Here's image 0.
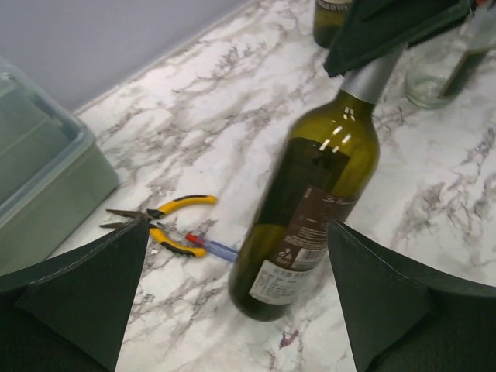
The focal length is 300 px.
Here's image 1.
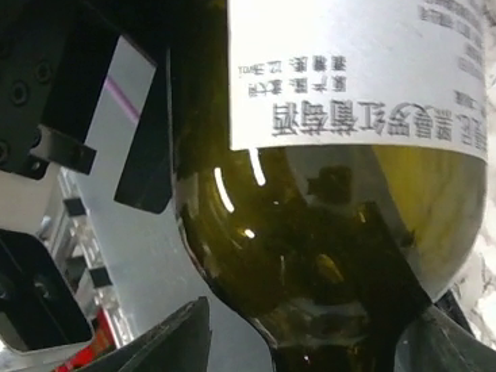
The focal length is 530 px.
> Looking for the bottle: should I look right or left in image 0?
right
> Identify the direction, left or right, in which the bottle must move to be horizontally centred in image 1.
left
